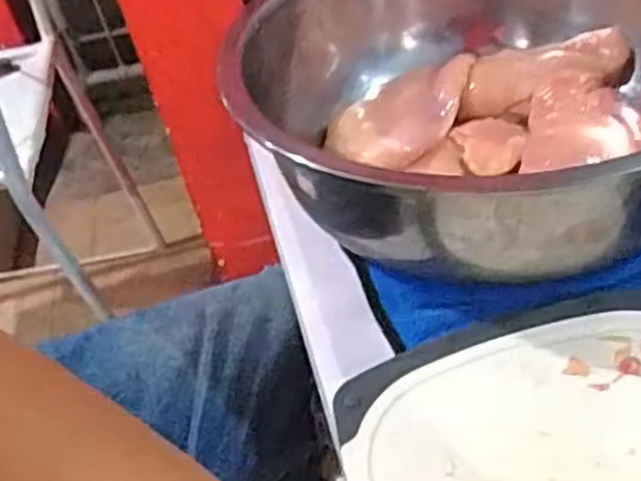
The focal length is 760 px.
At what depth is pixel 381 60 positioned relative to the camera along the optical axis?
62.9cm

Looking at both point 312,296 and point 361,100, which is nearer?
point 312,296

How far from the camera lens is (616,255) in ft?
1.507

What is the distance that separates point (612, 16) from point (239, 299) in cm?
37.1

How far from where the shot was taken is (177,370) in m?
0.493

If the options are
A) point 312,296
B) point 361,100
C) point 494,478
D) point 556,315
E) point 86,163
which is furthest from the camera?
point 86,163

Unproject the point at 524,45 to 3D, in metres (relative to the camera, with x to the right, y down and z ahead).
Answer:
(0.173, -0.165, 0.632)

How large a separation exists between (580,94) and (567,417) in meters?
0.286

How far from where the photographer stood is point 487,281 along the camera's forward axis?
475mm

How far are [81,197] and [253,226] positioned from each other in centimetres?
95.5

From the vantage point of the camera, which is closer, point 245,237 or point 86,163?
point 245,237

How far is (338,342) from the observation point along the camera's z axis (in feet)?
1.595

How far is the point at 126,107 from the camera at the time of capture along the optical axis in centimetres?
237.0

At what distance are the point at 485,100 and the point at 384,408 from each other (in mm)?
316

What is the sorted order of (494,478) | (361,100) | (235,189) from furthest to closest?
(235,189) > (361,100) > (494,478)

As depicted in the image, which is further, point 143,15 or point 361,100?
point 143,15

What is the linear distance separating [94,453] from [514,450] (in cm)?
21.9

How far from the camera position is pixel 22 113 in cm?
92.5

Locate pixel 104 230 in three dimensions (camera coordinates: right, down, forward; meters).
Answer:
(-0.521, -0.023, 1.890)

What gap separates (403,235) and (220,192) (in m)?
0.599

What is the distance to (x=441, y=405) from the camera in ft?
1.371

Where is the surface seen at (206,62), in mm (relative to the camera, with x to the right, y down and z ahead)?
(-135, -212, 928)

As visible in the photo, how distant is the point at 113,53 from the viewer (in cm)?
226.1
